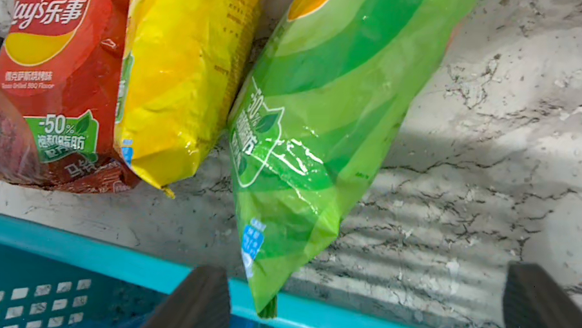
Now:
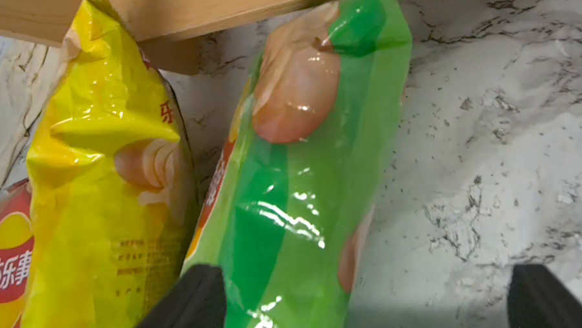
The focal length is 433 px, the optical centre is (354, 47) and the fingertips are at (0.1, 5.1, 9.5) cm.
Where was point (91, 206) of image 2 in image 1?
out of view
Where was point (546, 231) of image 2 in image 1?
[539, 102]
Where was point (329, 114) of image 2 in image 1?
out of view
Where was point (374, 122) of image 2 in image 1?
out of view
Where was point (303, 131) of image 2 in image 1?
out of view
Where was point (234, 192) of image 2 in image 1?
out of view
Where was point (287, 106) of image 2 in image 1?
out of view
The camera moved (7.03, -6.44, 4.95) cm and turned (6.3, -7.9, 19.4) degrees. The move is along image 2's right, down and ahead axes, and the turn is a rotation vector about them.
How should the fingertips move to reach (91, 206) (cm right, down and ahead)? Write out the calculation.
Same point in image 1: out of view, so can't triangulate
Estimated depth ~ 19.5 cm
Right of the camera ~ -11.9 cm
Down from the camera ~ 6.7 cm
From the fingertips = (right, down, depth) - fingertips = (-11.9, 6.7, 19.5) - (0.1, 5.1, 9.5) = (-12.0, 1.6, 10.0) cm
Is that point where the fingertips would close? no
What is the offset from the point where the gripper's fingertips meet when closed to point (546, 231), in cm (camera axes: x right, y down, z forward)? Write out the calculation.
Same point in image 1: (539, 102)
Lens distortion: small
With the camera's turn undone = (539, 102) rotated by (-6.3, 7.9, -19.4) degrees = (634, 75)
Disparity in y = 75 - 231 = -156 px
Pixels from centre = 75 - 47 = 28 px
Depth = (focal length * move down - pixels from centre * move ahead) / disparity = (433 * (-6.44) - 28 * 4.95) / (-156) = (-2788.52 - 138.6) / (-156) = -2927.12 / (-156) = 18.8 cm
Right of the camera ~ 8.4 cm
Down from the camera ~ 7.5 cm
From the fingertips = (right, down, depth) - fingertips = (8.4, 7.5, 18.8) - (0.1, 5.1, 9.5) = (8.3, 2.4, 9.3) cm
Is that point where the fingertips would close? no
